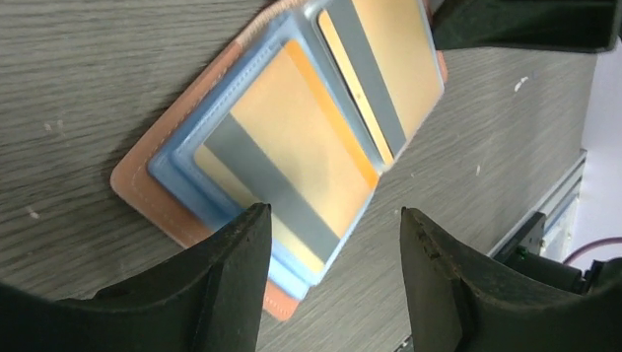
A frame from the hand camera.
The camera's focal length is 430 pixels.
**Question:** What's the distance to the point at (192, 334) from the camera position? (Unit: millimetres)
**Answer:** 73mm

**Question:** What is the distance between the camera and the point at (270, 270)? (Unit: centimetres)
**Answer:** 16.3cm

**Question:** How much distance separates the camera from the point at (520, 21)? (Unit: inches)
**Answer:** 7.2in

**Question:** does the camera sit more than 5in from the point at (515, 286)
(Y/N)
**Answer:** N

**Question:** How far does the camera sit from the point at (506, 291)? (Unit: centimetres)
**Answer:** 7.1cm

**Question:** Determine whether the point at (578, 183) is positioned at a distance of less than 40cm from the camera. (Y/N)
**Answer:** N

